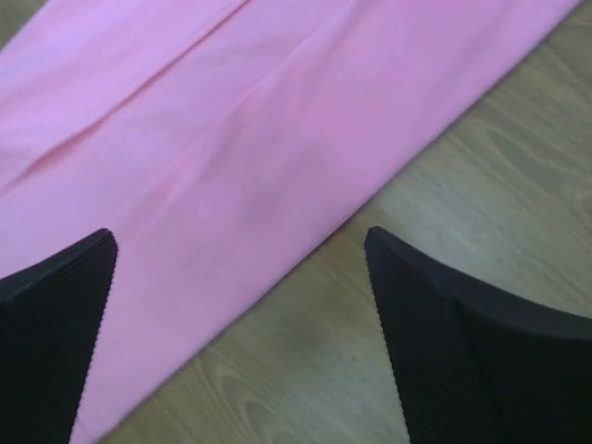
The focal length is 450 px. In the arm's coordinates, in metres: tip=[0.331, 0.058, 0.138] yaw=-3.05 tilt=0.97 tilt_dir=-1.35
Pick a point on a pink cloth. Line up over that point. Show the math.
Pink cloth: pixel (243, 64)
Going straight down, the gripper lands at: (285, 229)
Error right in the image ≈ -0.023 m
Error up in the image ≈ 0.102 m
Image right, in the arm's axes = (cos(yaw), sin(yaw)) = (cos(-3.05), sin(-3.05)) = (-0.996, -0.091)
Image up, in the arm's axes = (-sin(yaw), cos(yaw)) = (0.091, -0.996)
Move = error right × image right + error up × image up = -0.023 × (-0.996, -0.091) + 0.102 × (0.091, -0.996) = (0.032, -0.099) m
Goal = tip + move = (0.331, 0.058) + (0.032, -0.099) = (0.363, -0.041) m
Distance to move = √(0.032² + (-0.099)²) = 0.104 m
Lined up before the move (within 0.02 m)? 0.104 ≥ 0.02, so no
